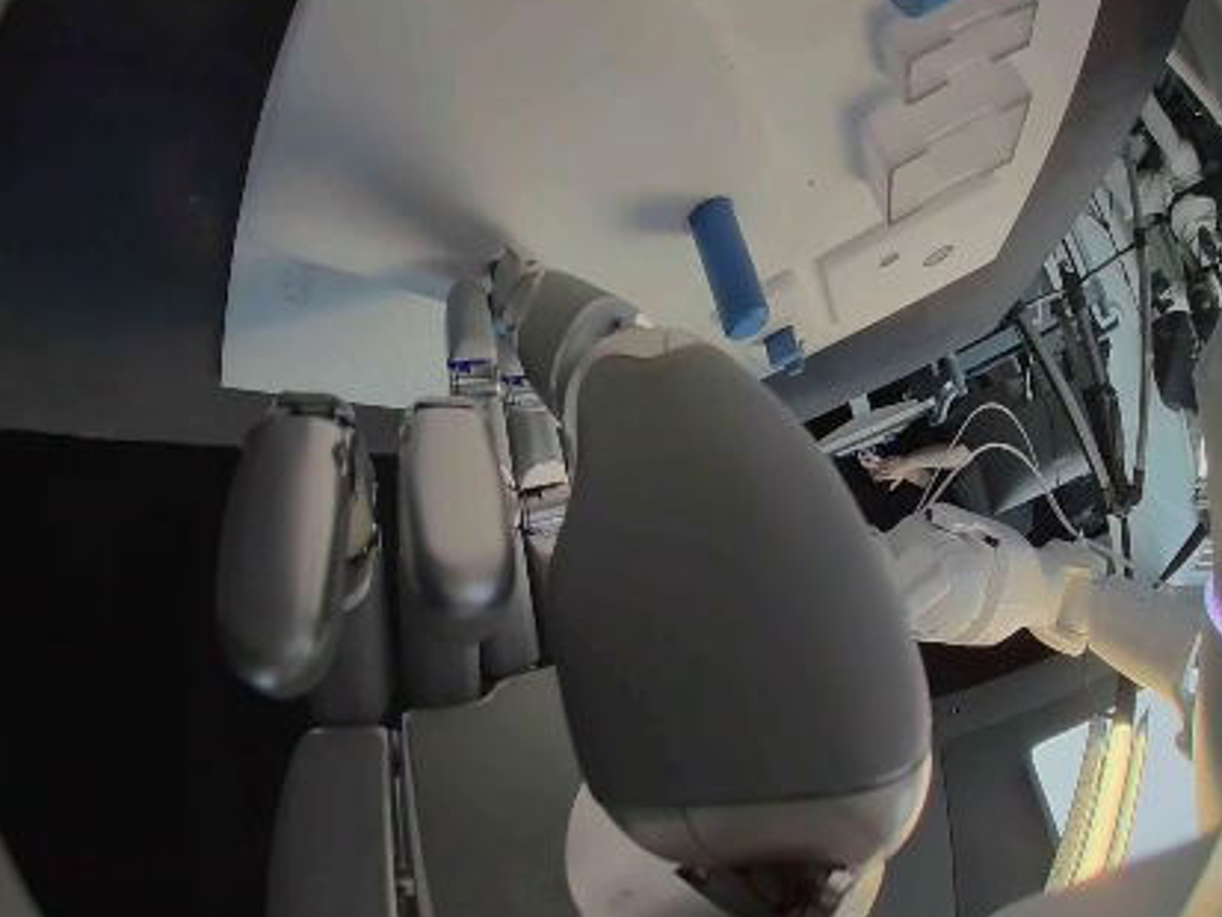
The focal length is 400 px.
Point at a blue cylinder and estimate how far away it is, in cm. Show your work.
Pixel: (726, 258)
Edges: (706, 201), (751, 335)
Size in the image = sqrt((751 - 706)^2 + (335 - 201)^2) = 141 px
True size ≈ 4.2 cm
Distance from the camera = focal length * true size / size in the image = 400 * 4.2 / 141 = 11.9 cm
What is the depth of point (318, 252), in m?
0.106
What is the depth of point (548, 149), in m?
0.103
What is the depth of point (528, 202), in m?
0.119
